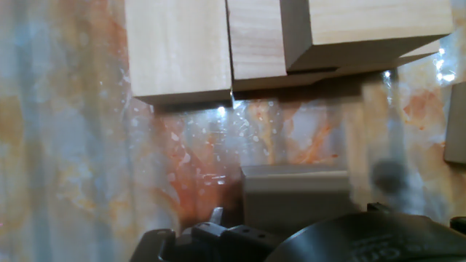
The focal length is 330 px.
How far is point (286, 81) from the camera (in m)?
0.222
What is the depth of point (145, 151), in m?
0.247
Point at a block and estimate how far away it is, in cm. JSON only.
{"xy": [177, 28], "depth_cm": 19.2}
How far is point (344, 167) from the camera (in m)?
0.253
